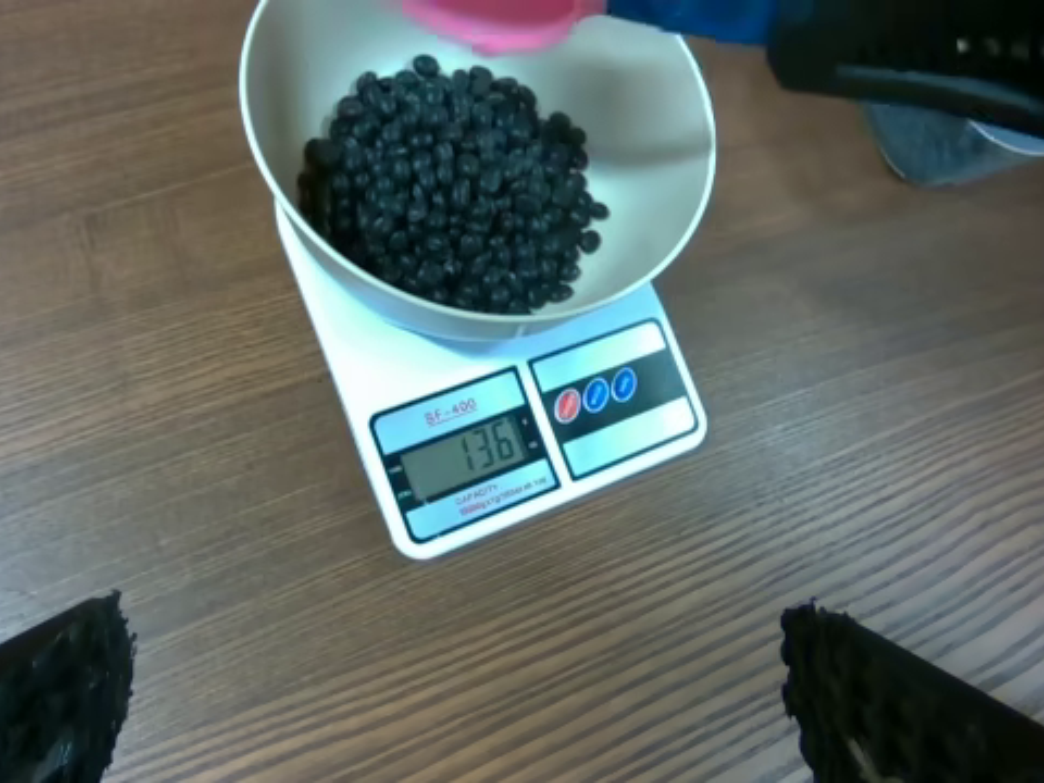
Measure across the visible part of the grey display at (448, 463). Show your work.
True span ~ 4.9 cm
Edges: (410, 479), (519, 436)
Span in the image = sqrt((519 - 410)**2 + (479 - 436)**2) = 117 px
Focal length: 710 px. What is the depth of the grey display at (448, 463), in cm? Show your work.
Depth = focal length * true span / span in the image = 710 * 4.9 / 117 = 29.7 cm
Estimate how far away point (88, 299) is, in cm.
29.9
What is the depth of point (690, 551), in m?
0.32
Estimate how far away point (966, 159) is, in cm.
36.8
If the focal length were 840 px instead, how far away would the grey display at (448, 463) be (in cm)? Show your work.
Depth = focal length * true span / span in the image = 840 * 4.9 / 117 = 35.2 cm
